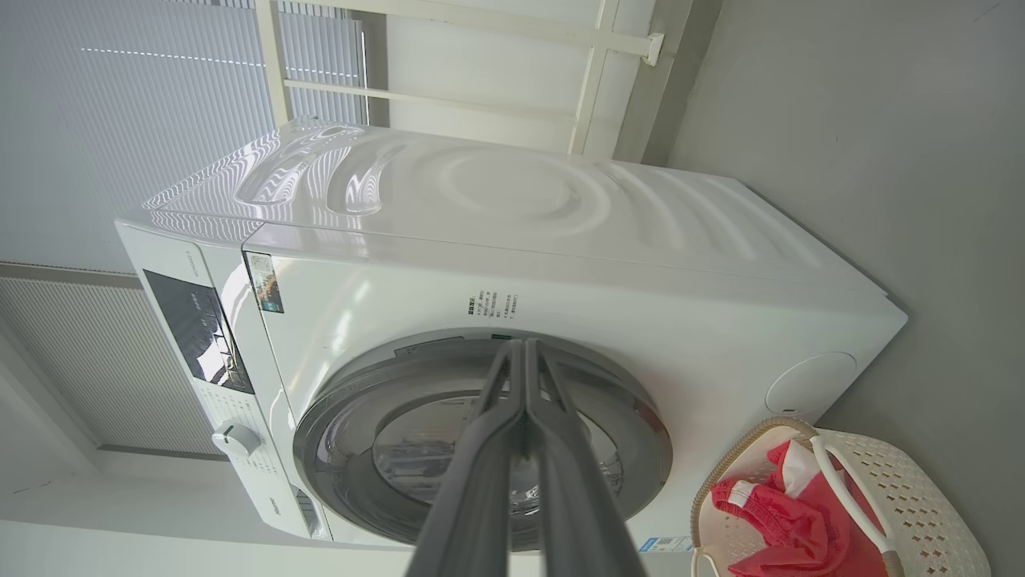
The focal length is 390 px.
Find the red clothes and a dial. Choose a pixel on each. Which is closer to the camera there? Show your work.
Red clothes: at (781, 522), depth ≈ 45.3 cm
Dial: at (234, 440), depth ≈ 51.3 cm
Comparison: 45.3 < 51.3
Closer to the camera: red clothes
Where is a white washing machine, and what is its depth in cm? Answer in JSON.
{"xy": [560, 264], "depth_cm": 41.3}
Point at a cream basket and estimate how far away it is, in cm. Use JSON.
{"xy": [912, 513], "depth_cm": 32.7}
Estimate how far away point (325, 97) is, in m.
1.230
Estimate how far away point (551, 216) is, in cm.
50.9
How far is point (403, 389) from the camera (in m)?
0.437
